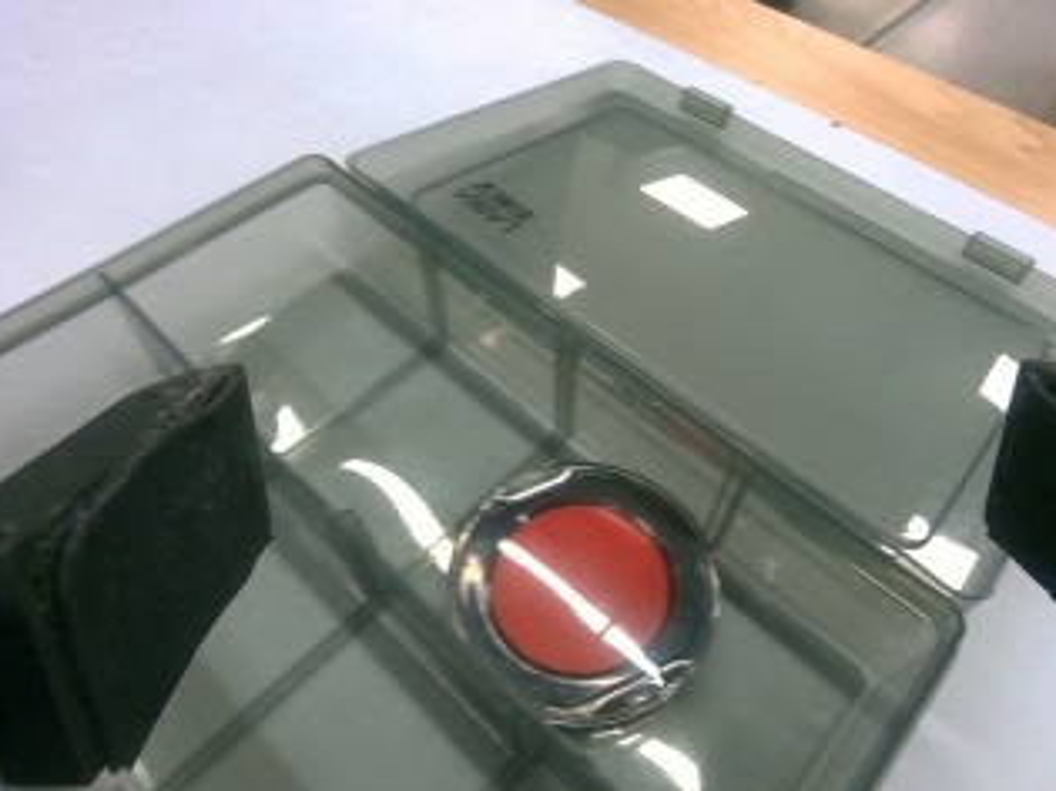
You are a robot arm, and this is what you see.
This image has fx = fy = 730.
To grasp the round compact at (584, 574), the gripper must open about 0.061 m.
